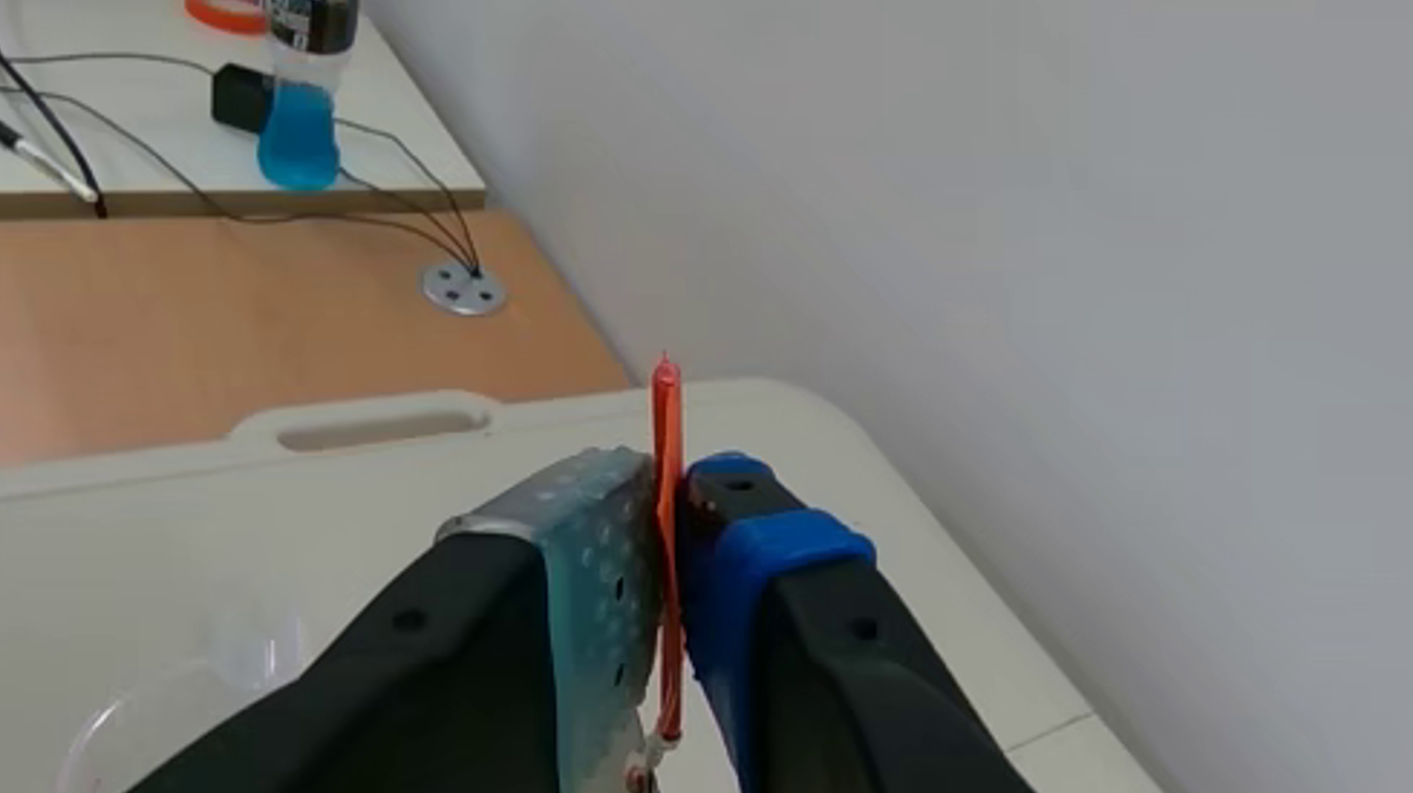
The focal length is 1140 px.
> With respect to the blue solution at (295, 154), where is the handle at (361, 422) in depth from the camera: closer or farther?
Closer
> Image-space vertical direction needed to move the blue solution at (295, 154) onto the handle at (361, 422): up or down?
Down
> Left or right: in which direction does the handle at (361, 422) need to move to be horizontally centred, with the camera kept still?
Right
